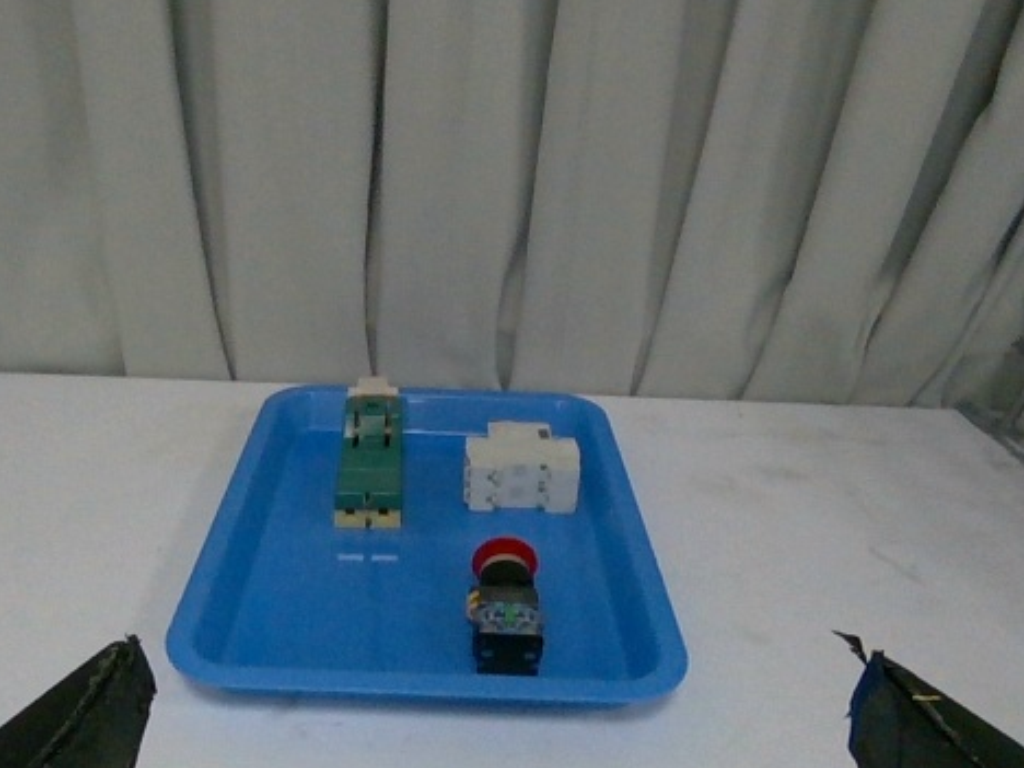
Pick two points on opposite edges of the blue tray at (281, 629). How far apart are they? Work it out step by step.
Actual size ≈ 25.9 cm
Opposite edges: (209, 536), (655, 556)
Size in pixels = √((655 − 209)² + (556 − 536)²) = 446 px
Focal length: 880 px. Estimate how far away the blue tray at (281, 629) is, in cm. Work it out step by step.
Depth = focal length × actual size / size in pixels = 880 × 25.9 / 446 = 51.1 cm
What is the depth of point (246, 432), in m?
0.69
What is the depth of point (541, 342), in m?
0.72
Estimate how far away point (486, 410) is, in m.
0.68
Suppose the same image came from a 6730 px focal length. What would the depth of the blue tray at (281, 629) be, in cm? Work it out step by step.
Depth = focal length × actual size / size in pixels = 6730 × 25.9 / 446 = 390.8 cm
